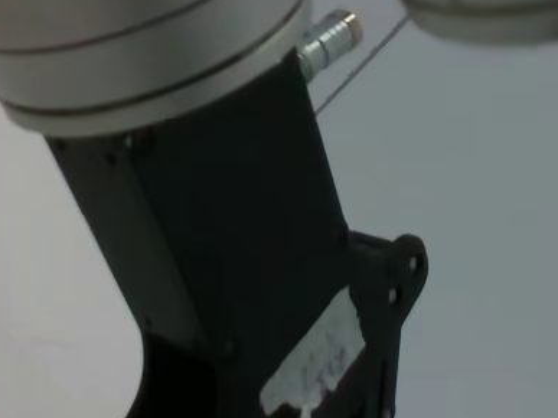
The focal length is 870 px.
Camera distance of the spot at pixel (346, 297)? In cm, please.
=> 12.2 centimeters.
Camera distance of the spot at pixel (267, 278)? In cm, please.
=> 10.8 centimeters.
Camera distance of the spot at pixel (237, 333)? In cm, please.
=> 10.6 centimeters.
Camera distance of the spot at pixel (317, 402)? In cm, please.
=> 12.2 centimeters.
